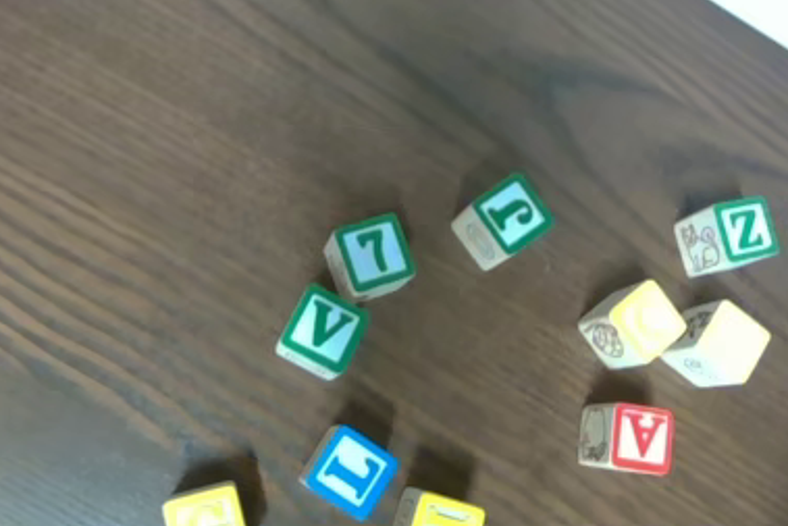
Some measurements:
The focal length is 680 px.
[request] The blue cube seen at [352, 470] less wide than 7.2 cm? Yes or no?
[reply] yes
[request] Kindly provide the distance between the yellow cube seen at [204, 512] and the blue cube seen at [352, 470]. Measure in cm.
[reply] 6 cm
